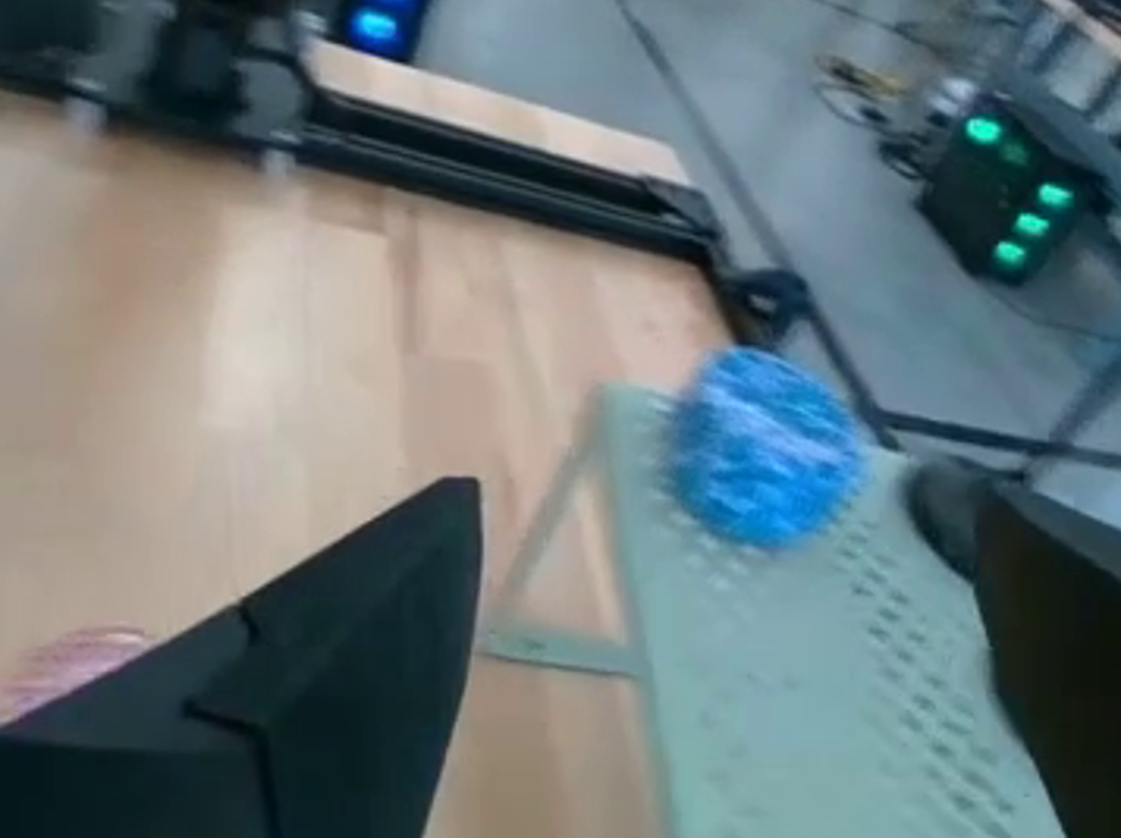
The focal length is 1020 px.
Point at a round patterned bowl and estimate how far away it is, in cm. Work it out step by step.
Position in the image: (761, 434)
Endpoints: (690, 382), (828, 520)
Apparent size = sqrt((828 - 690)^2 + (520 - 382)^2) = 195 px
Real size ≈ 6.1 cm
Distance = focal length * real size / apparent size = 1020 * 6.1 / 195 = 31.9 cm
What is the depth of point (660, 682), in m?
0.27
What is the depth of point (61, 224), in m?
0.50
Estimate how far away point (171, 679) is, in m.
0.06
